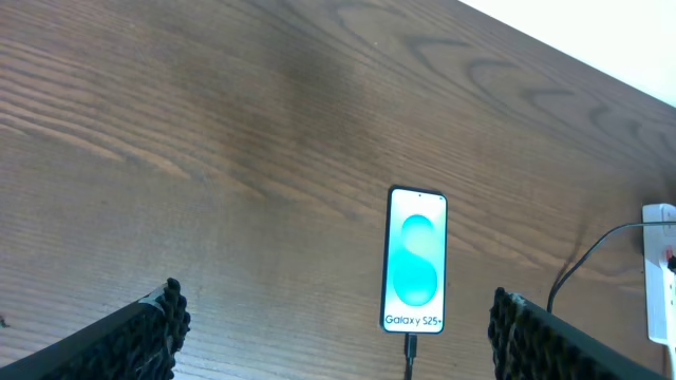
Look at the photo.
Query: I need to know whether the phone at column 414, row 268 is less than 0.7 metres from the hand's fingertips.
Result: yes
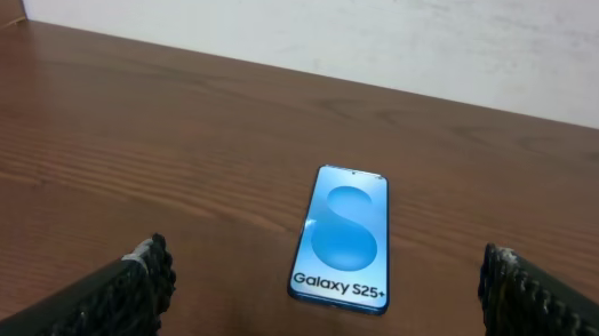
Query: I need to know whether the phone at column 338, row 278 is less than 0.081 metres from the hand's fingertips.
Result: no
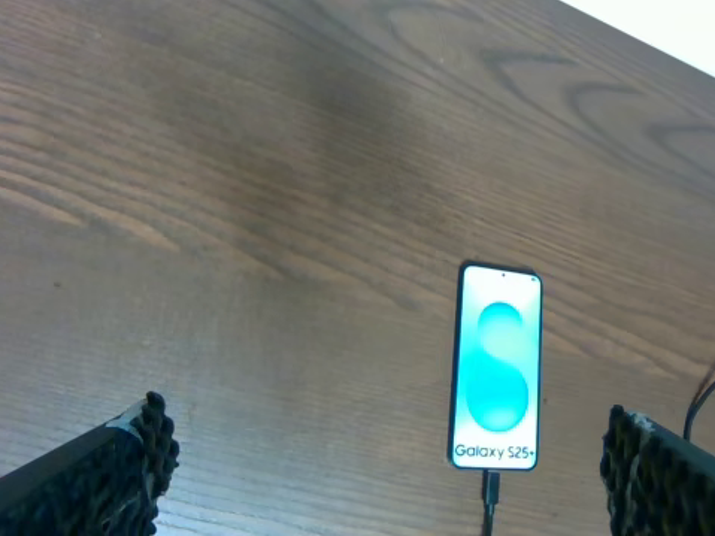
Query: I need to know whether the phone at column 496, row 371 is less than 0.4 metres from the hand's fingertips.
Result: yes
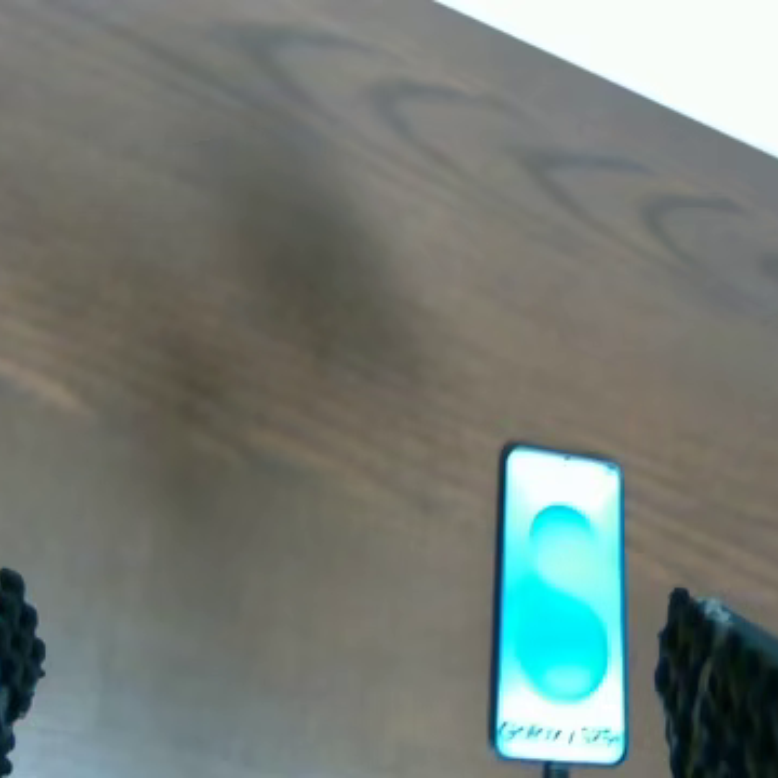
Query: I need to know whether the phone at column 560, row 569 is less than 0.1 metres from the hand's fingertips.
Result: no
